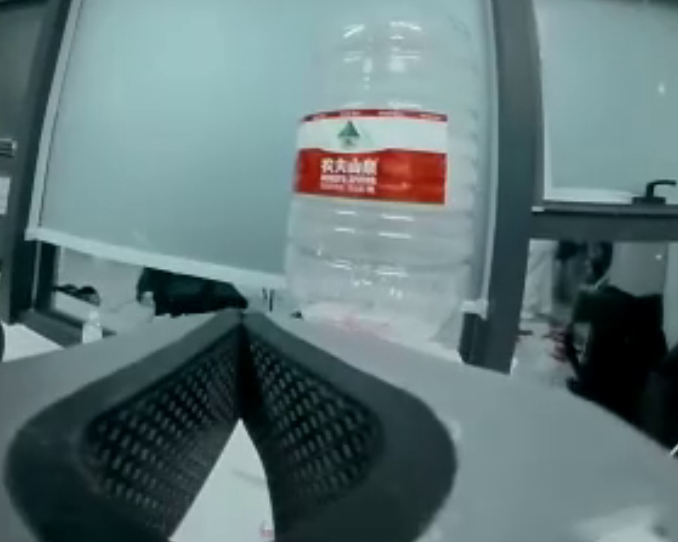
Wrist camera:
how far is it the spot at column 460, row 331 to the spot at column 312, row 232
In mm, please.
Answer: 845 mm
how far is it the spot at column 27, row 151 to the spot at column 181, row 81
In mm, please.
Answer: 680 mm
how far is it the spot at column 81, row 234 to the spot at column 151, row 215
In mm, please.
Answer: 321 mm
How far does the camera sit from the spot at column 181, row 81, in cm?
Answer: 99.9 cm
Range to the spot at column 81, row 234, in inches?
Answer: 44.6 in
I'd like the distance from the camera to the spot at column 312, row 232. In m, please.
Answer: 0.426 m
